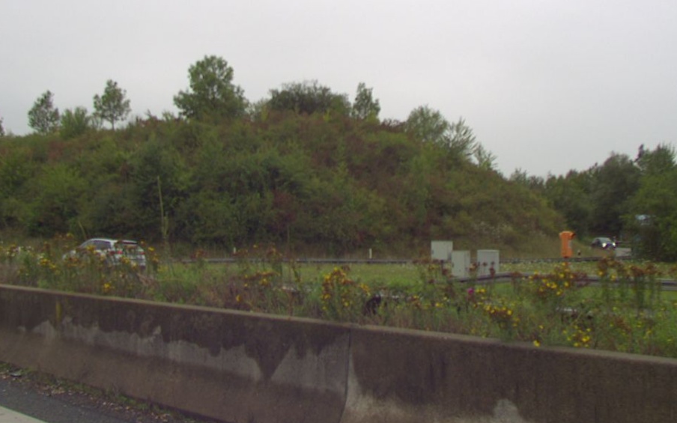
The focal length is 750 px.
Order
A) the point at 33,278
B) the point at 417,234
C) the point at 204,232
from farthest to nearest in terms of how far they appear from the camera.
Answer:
1. the point at 417,234
2. the point at 204,232
3. the point at 33,278

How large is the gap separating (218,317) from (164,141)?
6431 centimetres

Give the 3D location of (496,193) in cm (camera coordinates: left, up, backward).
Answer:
(-1431, 159, -7036)

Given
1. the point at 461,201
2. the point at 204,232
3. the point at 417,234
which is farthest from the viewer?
the point at 461,201

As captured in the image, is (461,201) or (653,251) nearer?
(653,251)

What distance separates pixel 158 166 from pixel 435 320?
54.9 m

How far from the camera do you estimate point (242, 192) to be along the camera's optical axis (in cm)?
5844

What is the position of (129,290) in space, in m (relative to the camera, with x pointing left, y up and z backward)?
(2.05, -0.75, -7.14)

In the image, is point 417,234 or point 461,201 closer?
point 417,234

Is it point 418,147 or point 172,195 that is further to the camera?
point 418,147

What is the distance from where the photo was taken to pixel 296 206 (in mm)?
58360

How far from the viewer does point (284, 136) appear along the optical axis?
69733 millimetres

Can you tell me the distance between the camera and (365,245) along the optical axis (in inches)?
2333

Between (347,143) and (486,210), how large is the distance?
1395 cm

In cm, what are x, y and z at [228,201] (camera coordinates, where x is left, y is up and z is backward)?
(871, 75, -5807)

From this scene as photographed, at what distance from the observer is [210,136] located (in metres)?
60.5

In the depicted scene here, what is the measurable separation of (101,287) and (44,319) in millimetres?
642

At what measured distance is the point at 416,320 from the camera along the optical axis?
5258 millimetres

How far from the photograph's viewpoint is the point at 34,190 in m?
63.6

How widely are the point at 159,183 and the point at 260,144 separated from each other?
45.7 feet

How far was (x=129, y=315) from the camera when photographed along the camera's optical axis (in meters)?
6.31

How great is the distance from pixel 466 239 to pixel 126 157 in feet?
101

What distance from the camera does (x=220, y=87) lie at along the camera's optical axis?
75.7 m
